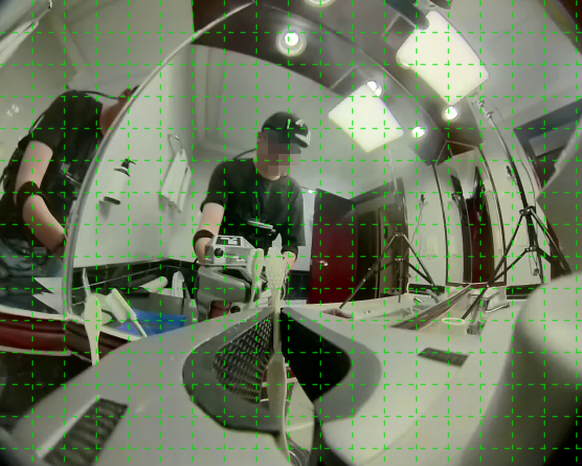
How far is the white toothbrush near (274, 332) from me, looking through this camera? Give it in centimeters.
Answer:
Estimated at 9.9 cm.
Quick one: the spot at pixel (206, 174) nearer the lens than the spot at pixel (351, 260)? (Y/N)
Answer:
Y
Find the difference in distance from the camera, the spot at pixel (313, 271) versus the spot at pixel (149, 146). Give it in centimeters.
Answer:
117.4 cm.
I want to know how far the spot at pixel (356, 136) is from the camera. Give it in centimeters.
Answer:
About 89.4 cm.
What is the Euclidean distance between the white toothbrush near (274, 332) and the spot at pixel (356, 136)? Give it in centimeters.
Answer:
roughly 114.2 cm
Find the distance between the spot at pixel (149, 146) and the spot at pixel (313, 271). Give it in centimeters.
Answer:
Just about 171.1 cm.
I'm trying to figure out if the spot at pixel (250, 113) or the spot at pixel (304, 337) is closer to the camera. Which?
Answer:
the spot at pixel (304, 337)
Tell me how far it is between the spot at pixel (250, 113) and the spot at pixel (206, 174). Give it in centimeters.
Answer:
Approximately 75.4 cm.
